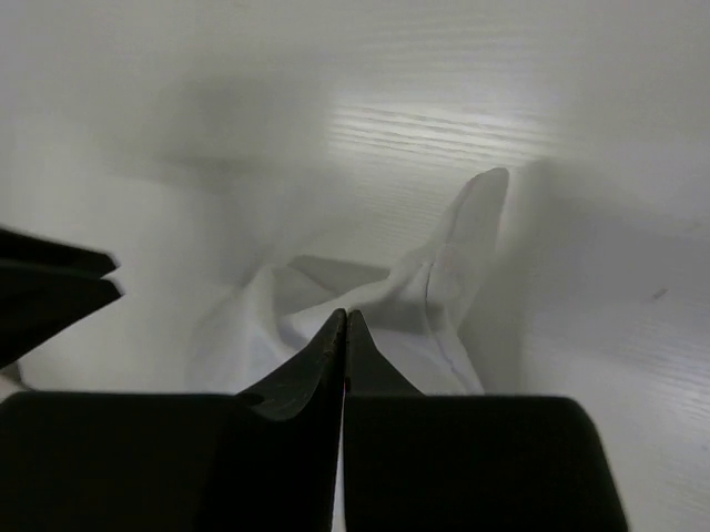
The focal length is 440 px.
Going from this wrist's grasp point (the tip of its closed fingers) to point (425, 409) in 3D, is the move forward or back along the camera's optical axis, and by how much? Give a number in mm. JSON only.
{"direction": "back", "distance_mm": 116}

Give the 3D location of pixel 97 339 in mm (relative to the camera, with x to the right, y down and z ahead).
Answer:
(-312, 90, 502)

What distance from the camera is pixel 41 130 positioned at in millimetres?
435

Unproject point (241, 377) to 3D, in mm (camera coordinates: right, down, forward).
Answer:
(-109, 101, 383)

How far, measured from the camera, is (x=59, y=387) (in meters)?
0.589

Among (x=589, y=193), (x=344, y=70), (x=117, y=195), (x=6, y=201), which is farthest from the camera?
(x=6, y=201)

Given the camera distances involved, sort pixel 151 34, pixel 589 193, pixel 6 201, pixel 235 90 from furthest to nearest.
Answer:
pixel 6 201 → pixel 151 34 → pixel 235 90 → pixel 589 193

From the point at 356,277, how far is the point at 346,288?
1.2 centimetres

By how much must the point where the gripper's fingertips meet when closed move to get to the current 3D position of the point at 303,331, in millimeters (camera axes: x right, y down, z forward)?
(-37, 29, 154)

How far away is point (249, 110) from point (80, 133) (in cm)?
21.3

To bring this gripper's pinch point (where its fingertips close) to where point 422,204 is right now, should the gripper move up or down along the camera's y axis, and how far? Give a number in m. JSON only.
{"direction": "up", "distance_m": 0.054}

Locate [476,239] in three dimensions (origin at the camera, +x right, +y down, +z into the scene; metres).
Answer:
(0.064, -0.013, 0.249)

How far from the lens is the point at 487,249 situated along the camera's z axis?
24.9 cm

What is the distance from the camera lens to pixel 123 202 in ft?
1.322

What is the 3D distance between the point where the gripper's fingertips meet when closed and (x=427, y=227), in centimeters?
13.0

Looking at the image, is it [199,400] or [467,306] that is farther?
[467,306]

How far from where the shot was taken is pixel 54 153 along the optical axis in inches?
17.16

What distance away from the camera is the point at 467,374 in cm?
26.7

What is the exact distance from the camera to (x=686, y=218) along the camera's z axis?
0.660ft

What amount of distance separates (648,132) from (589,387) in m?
0.138

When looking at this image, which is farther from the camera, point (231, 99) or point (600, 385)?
point (231, 99)

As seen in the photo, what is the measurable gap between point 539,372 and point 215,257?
10.29 inches

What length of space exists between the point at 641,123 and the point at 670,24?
40 millimetres

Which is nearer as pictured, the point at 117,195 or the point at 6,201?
the point at 117,195

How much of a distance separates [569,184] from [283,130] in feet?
0.602

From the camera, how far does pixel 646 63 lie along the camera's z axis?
0.630 ft

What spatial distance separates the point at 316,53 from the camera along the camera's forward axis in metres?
0.267
